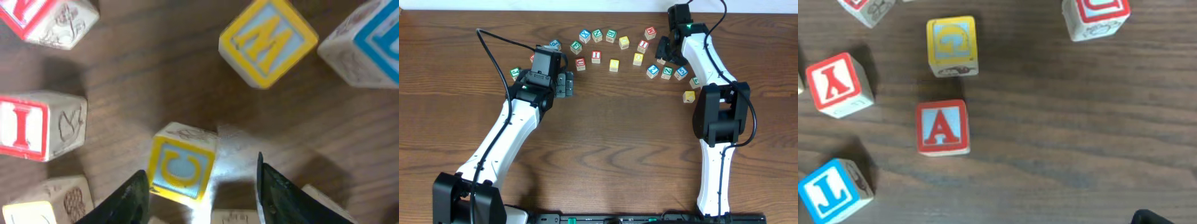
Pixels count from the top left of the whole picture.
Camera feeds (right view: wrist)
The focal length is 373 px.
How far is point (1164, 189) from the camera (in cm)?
22.7
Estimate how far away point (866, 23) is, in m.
0.264
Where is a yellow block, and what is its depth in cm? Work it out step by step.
Location: (951, 43)
Opposite edges: (950, 18), (953, 76)
Size in pixels = √((953 - 950)² + (76 - 18)²) = 58 px
Real size ≈ 3.7 cm
Depth = focal length · real size / size in pixels = 373 · 3.7 / 58 = 23.8 cm
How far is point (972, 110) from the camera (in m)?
0.250
